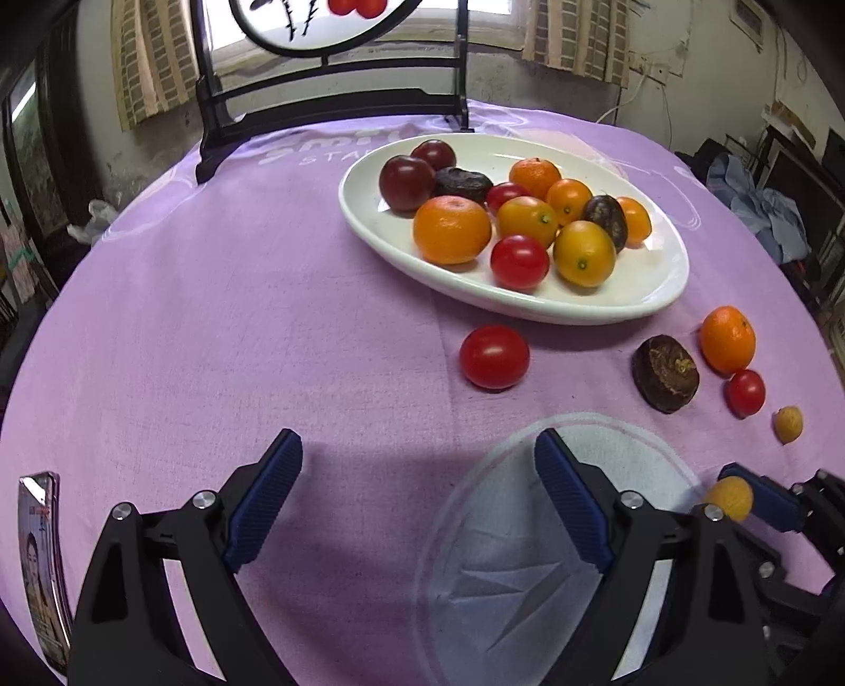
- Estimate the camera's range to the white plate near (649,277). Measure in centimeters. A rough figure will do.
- 18 centimeters
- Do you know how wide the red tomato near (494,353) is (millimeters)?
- 30 millimeters
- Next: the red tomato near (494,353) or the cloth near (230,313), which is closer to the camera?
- The red tomato
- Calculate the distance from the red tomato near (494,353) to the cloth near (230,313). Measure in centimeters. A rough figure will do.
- 15 centimeters
